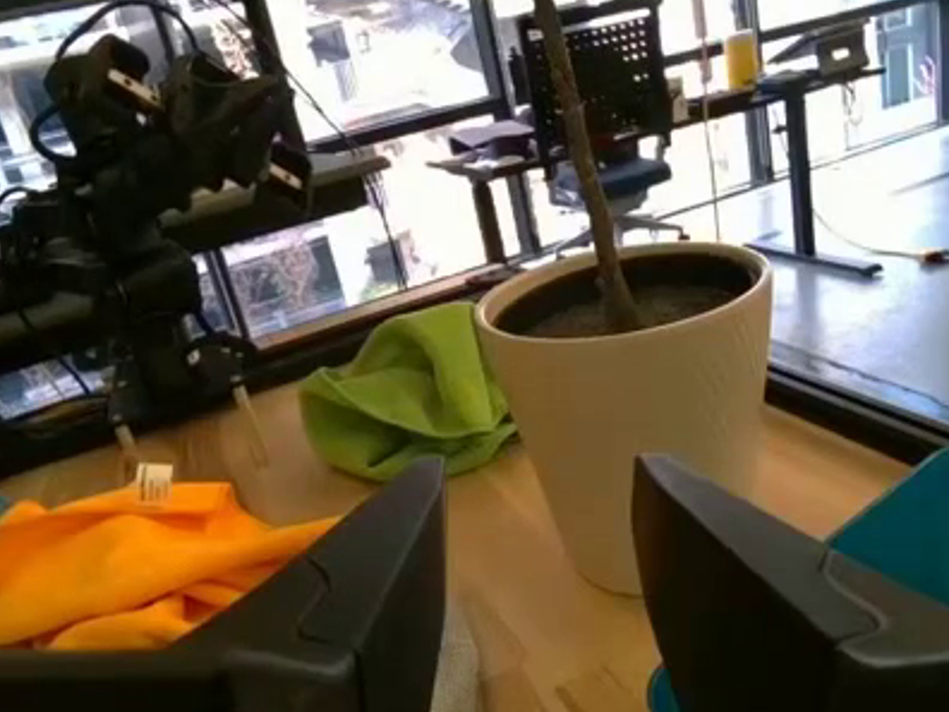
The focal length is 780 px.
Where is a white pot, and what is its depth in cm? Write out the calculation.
Position in the image: (633, 403)
Opposite edges: (527, 457), (767, 354)
Size in the image = √((767 - 527)² + (457 - 354)²) = 261 px
Actual size ≈ 11.5 cm
Depth = focal length × actual size / size in the image = 780 × 11.5 / 261 = 34.4 cm
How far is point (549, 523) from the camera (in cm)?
44.4
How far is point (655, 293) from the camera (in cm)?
40.1
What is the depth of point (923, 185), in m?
3.664
